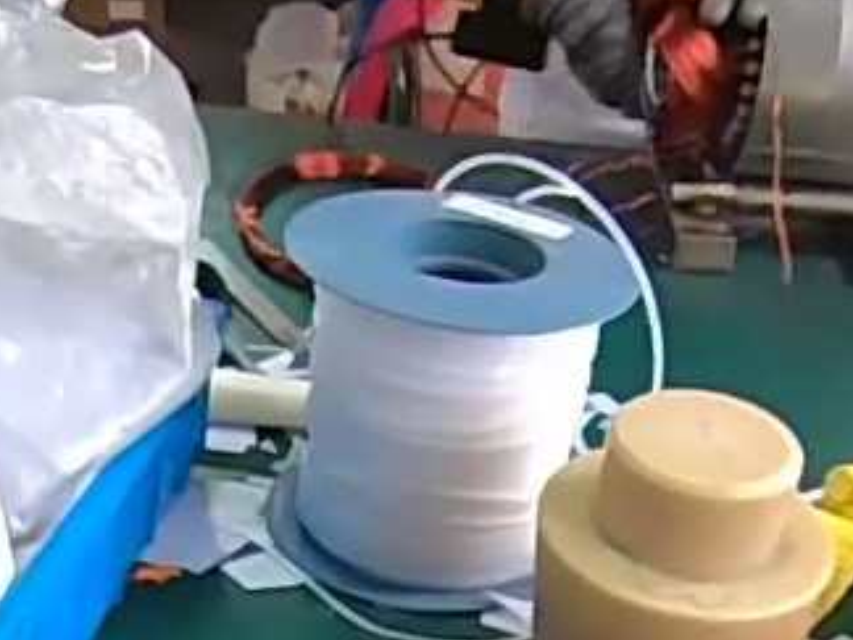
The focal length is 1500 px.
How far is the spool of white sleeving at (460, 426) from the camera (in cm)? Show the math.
Edge pixels: (460, 194), (460, 610)
True size ~ 18.8 cm
Size in the image = 610 - 194 = 416 px
Depth = focal length * true size / size in the image = 1500 * 18.8 / 416 = 67.8 cm
